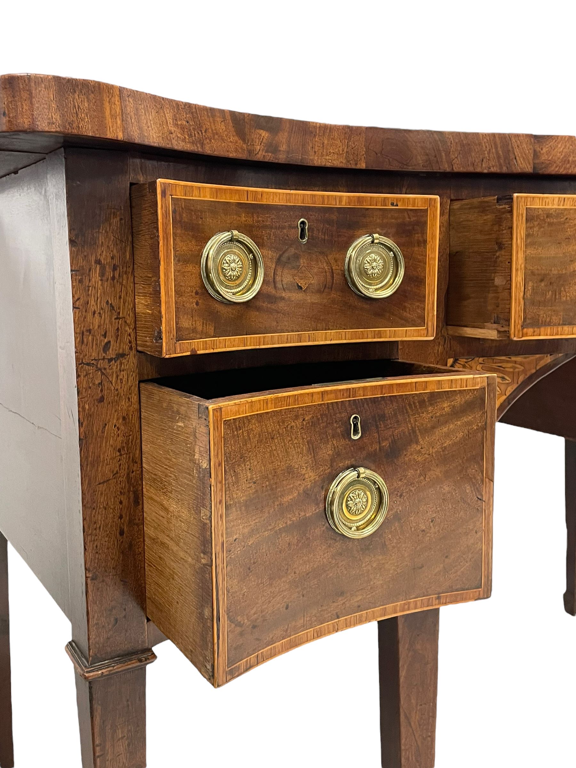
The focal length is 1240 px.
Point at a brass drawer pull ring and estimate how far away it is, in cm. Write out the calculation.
Pixel: (356, 502)
Edge pixels: (348, 538), (365, 468)
Apparent size = √((365 - 348)² + (538 - 468)²) = 72 px
Real size ≈ 6.4 cm
Depth = focal length × real size / apparent size = 1240 × 6.4 / 72 = 110.2 cm
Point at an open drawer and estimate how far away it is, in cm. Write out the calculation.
Pixel: (313, 501)
Edge pixels: (147, 554), (491, 446)
Apparent size = √((491 - 147)² + (554 - 446)²) = 361 px
Real size ≈ 32.3 cm
Depth = focal length × real size / apparent size = 1240 × 32.3 / 361 = 110.9 cm
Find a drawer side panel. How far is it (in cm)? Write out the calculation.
Pixel: (177, 521)
Edge pixels: (168, 390), (207, 678)
Apparent size = √((207 - 168)² + (678 - 390)²) = 291 px
Real size ≈ 25.5 cm
Depth = focal length × real size / apparent size = 1240 × 25.5 / 291 = 108.7 cm
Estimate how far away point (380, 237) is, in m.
1.171
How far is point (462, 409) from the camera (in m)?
1.173
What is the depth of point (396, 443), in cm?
114.1
